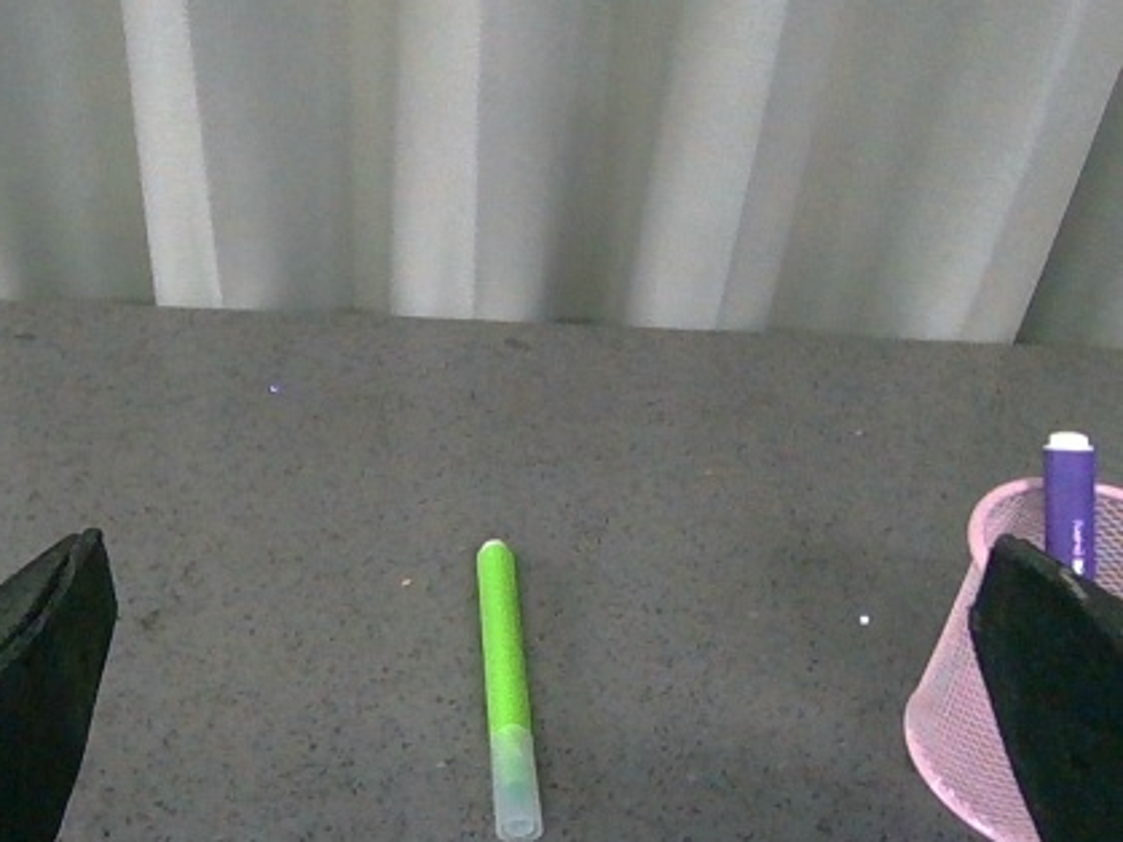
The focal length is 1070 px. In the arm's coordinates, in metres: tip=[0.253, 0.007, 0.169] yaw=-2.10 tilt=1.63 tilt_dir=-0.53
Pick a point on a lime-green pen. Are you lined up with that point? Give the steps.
Lime-green pen: at (499, 599)
Going straight down, the gripper lands: below the picture
Offset right in the picture ≈ 0.025 m
Offset up in the picture ≈ 0.267 m
Picture right, in the arm's axes = (cos(yaw), sin(yaw)) = (cos(-2.10), sin(-2.10)) = (-0.505, -0.863)
Picture up, in the arm's axes = (-sin(yaw), cos(yaw)) = (0.863, -0.505)
Move = offset right × picture right + offset up × picture up = 0.025 × (-0.505, -0.863) + 0.267 × (0.863, -0.505) = (0.218, -0.156) m
New position = tip + move = (0.253, 0.007) + (0.218, -0.156) = (0.471, -0.149) m
Distance to move = √(0.218² + (-0.156)²) = 0.268 m
Lined up (within 0.02 m)? 0.268 ≥ 0.02, so no
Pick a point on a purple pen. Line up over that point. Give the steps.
Purple pen: at (1070, 465)
Going straight down, the gripper lands: below the picture
Offset right in the picture ≈ 0.209 m
Offset up in the picture ≈ 0.221 m
Picture right, in the arm's axes = (cos(yaw), sin(yaw)) = (cos(-2.10), sin(-2.10)) = (-0.505, -0.863)
Picture up, in the arm's axes = (-sin(yaw), cos(yaw)) = (0.863, -0.505)
Move = offset right × picture right + offset up × picture up = 0.209 × (-0.505, -0.863) + 0.221 × (0.863, -0.505) = (0.085, -0.292) m
New position = tip + move = (0.253, 0.007) + (0.085, -0.292) = (0.338, -0.285) m
Distance to move = √(0.085² + (-0.292)²) = 0.304 m
Lined up already (within 0.02 m)? 0.304 ≥ 0.02, so no
